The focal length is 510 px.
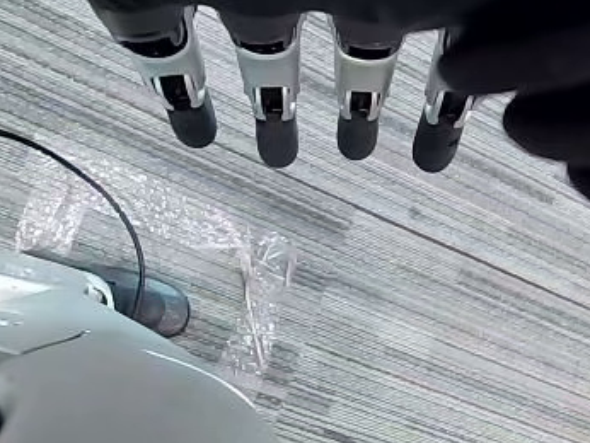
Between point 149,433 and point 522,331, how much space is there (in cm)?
65.6

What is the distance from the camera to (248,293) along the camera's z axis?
0.613 m

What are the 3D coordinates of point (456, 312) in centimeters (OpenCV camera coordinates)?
(21.2, 12.0, 65.6)

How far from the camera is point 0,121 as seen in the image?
1.857 ft

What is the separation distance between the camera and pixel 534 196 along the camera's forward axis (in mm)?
668

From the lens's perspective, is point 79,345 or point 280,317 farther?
point 280,317

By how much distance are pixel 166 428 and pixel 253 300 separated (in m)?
0.490

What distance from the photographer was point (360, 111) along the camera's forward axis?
0.515 ft

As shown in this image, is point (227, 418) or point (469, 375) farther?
point (469, 375)

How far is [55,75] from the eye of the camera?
1.880ft

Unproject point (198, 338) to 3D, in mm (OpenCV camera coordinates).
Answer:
(-107, 133, 607)

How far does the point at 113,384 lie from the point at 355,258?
50.5cm

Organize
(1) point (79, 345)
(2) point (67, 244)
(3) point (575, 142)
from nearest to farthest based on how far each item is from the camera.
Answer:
(3) point (575, 142), (1) point (79, 345), (2) point (67, 244)

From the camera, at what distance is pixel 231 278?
0.610 m

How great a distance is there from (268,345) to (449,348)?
0.236 metres

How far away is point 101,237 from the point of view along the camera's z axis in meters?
0.575

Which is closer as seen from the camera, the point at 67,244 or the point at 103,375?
the point at 103,375

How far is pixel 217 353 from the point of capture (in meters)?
0.611

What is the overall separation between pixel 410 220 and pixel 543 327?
25.0 centimetres

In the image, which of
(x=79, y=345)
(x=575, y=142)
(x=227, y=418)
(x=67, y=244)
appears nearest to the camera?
(x=575, y=142)

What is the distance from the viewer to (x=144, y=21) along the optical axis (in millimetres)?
99

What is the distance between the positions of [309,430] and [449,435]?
189 mm

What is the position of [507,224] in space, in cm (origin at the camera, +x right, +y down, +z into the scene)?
(28.6, 0.3, 66.2)
